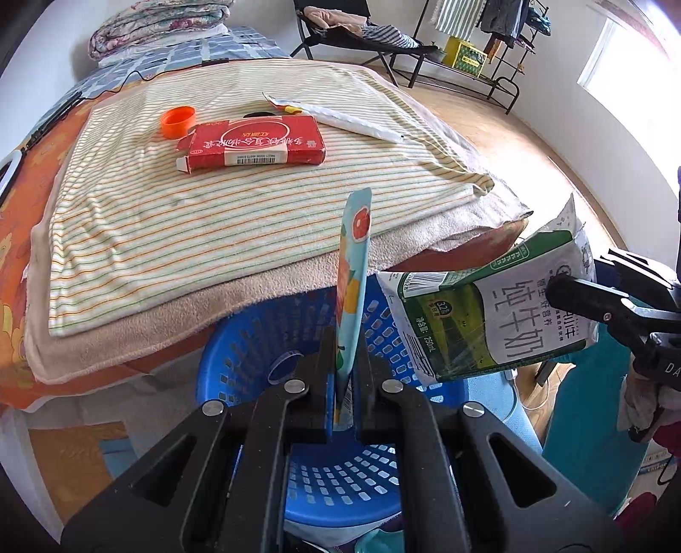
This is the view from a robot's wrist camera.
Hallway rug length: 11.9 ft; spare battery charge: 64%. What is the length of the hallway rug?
11.9 ft
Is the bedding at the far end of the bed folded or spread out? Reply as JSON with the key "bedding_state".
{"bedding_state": "folded"}
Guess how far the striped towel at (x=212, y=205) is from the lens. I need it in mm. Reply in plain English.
Roughly 201 mm.
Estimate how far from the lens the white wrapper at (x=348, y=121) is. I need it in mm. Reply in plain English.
Close to 298 mm.
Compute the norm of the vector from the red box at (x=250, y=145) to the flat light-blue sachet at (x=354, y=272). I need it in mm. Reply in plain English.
194 mm
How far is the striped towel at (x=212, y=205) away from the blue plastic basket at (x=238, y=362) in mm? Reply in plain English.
The distance is about 168 mm.
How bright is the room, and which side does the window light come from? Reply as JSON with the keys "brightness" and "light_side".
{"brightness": "bright", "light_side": "right"}
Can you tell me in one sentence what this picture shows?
Black gripper jaws hold a thin, colourful packet over a blue plastic basket beside a bed with a striped cloth, a red box and an orange ring on it, while another gripper on the right holds a green and white package.
